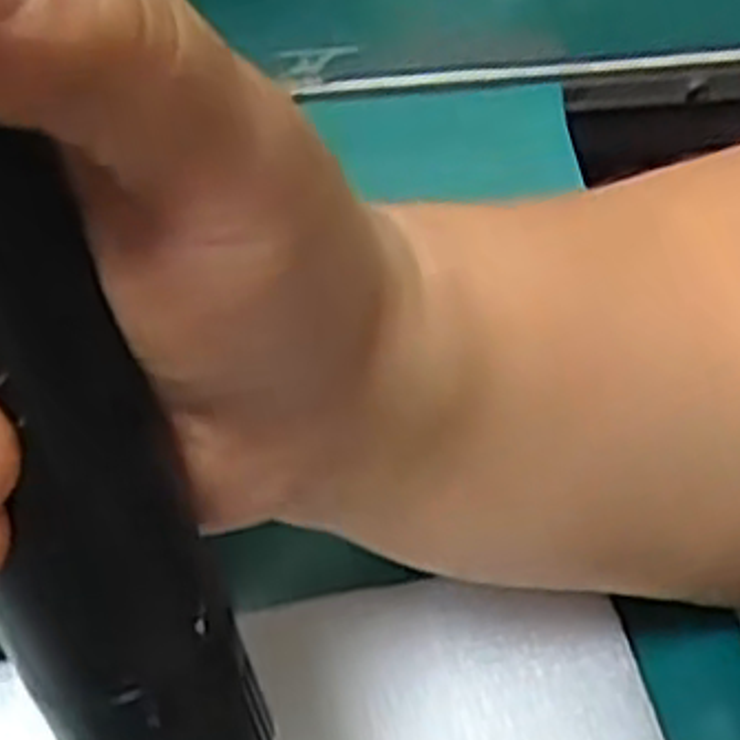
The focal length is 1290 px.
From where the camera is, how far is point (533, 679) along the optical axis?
293mm

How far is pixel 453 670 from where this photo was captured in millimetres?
291

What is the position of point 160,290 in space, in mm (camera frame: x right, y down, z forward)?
(-29, -11, 177)

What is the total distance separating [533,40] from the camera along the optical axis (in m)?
0.448

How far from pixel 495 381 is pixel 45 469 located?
0.262ft

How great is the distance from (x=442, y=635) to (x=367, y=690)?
2.2 cm

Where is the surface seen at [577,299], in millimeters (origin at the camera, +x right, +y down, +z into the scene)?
(39, -13, 242)

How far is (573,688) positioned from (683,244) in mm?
103

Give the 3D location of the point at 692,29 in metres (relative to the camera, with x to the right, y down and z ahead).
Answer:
(0.114, -0.120, 0.454)

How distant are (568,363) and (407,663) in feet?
0.296

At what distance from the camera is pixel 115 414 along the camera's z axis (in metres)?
0.197

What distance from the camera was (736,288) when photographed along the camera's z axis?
0.272 meters

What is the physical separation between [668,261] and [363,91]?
0.185 metres

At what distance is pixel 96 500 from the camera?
200 millimetres

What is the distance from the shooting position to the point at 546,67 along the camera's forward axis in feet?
1.433

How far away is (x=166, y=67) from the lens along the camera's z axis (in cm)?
15.0

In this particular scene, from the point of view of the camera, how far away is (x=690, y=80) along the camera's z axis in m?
0.451

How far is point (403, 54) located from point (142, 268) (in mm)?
285
